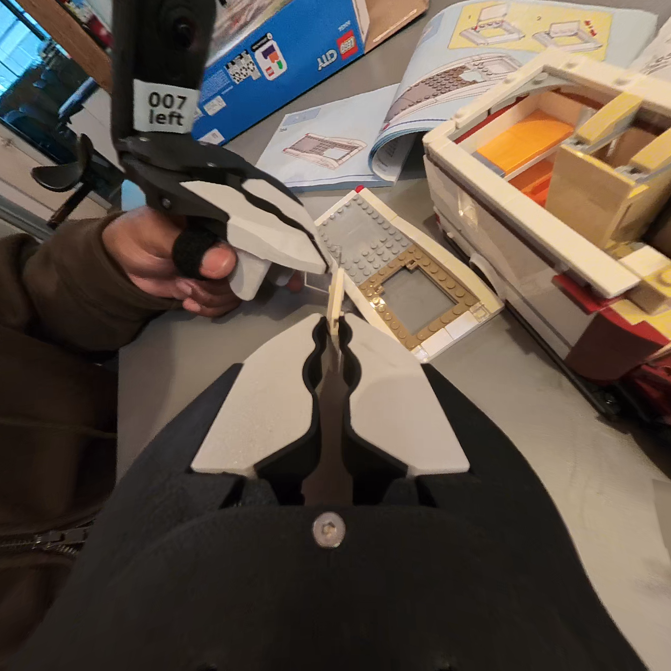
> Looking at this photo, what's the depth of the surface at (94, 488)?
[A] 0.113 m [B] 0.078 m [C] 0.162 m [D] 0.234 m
[D] 0.234 m
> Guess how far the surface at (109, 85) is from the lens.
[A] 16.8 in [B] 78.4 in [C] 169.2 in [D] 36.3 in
[B] 78.4 in
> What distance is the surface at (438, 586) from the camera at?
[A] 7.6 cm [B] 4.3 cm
[B] 4.3 cm
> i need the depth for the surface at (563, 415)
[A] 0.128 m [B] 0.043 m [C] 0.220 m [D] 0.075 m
[A] 0.128 m
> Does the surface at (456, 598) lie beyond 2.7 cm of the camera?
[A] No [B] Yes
[B] Yes
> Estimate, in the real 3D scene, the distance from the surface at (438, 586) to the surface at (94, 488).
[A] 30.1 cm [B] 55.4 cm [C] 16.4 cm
[A] 30.1 cm
